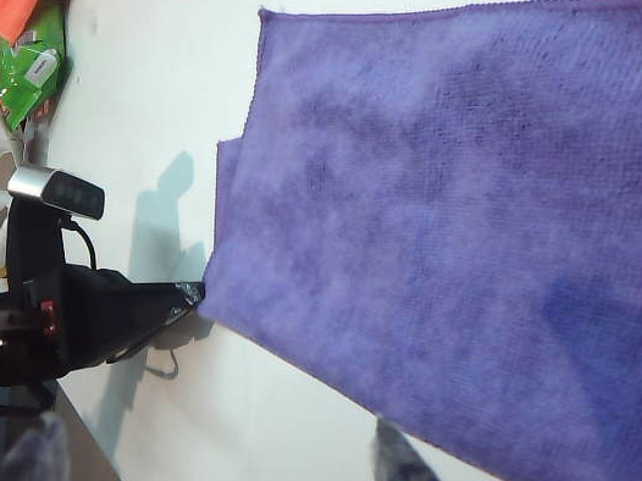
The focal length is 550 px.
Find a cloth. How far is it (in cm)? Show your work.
Location: (436, 233)
Opposite edges: (429, 12), (429, 441)
Apparent size = 441 - 12 = 429 px
Actual size ~ 17.1 cm
Distance = focal length * actual size / apparent size = 550 * 17.1 / 429 = 21.9 cm
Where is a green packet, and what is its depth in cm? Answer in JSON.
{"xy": [29, 62], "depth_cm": 66.6}
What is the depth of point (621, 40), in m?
0.17
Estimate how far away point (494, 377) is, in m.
0.19
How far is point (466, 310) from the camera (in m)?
0.21
